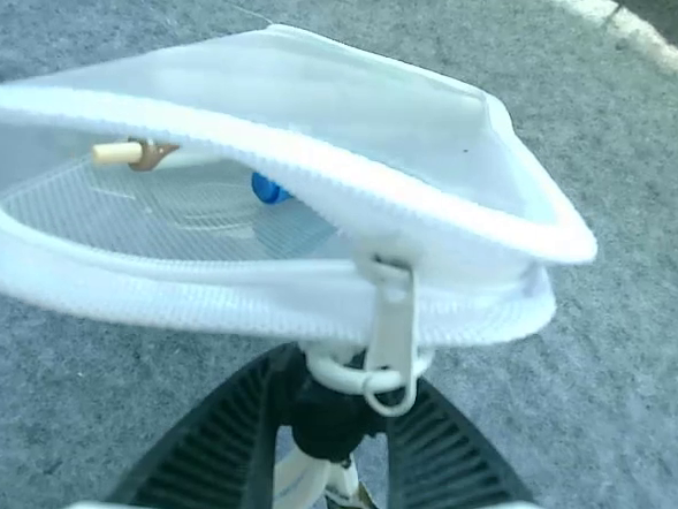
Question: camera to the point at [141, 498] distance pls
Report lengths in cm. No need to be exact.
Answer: 8cm

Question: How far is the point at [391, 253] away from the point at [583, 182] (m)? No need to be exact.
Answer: 0.21m

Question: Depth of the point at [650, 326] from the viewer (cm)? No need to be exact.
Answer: 22cm

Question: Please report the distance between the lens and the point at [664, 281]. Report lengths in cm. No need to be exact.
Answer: 23cm

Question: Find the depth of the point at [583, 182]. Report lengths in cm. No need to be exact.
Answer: 25cm

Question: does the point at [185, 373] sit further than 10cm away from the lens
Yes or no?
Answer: yes

